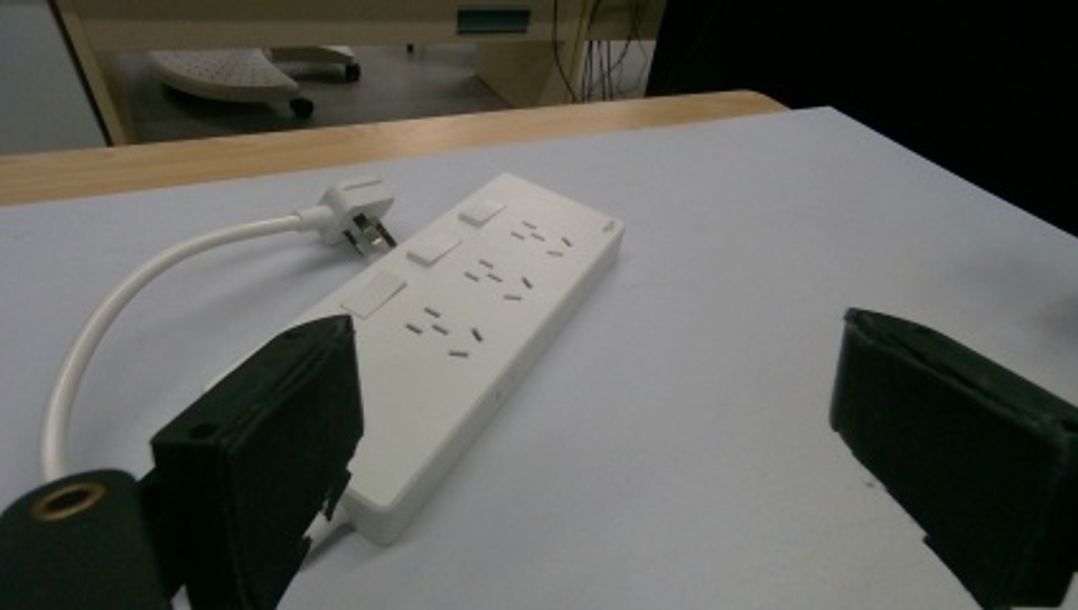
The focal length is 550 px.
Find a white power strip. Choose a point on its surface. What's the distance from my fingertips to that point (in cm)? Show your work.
Where the fingertips would meet: pixel (586, 341), depth ≈ 11.4 cm
White power strip: pixel (461, 301), depth ≈ 25.3 cm
Ahead = object depth - fingertip depth = 25.3 - 11.4 = 13.9 cm
Right of the fingertips ≈ -4.5 cm
Down from the fingertips ≈ -0.9 cm
Distance = sqrt(ahead^2 + right^2 + down^2) = sqrt(13.9^2 + (-4.5)^2 + (-0.9)^2) = 14.6 cm
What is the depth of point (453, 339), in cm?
23.5
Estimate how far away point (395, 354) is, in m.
0.223
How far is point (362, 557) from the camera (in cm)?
18.7
